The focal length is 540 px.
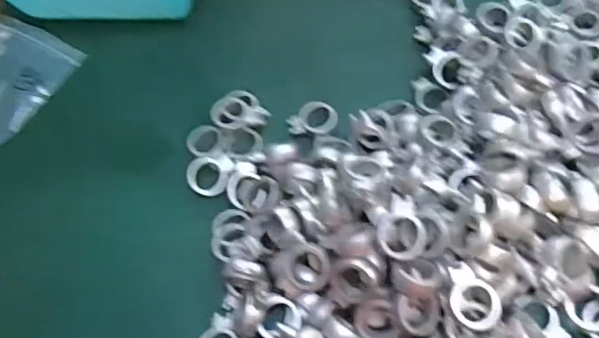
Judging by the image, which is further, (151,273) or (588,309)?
(151,273)

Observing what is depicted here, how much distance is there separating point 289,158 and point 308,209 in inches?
2.13

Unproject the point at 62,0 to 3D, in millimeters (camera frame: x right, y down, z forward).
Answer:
(-179, -128, 418)

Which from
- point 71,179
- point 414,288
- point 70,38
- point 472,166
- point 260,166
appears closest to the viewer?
point 414,288

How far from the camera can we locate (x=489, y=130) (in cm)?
32.2

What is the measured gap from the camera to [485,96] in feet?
1.141

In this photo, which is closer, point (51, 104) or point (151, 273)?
point (151, 273)

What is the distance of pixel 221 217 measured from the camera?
0.362 metres

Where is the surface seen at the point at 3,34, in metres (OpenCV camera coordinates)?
(-0.239, -0.110, 0.450)

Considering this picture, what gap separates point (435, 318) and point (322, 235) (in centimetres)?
7.9

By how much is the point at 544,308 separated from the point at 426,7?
9.40 inches

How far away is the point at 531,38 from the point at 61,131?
0.356m

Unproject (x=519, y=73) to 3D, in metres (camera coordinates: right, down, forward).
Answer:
(0.142, -0.062, 0.340)

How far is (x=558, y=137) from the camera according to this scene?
1.087 feet

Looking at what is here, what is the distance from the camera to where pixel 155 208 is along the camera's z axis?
39.1cm

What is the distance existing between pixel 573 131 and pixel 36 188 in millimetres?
374

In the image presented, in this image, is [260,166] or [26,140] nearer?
[260,166]

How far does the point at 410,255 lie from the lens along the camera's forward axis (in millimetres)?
290

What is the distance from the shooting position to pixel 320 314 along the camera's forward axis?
0.308 meters

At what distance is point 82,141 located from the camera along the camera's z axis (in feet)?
1.376

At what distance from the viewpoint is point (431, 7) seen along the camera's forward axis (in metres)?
0.415

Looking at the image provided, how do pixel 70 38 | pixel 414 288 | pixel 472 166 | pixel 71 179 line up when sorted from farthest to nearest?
pixel 70 38 > pixel 71 179 > pixel 472 166 > pixel 414 288

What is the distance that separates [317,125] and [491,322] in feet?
0.587
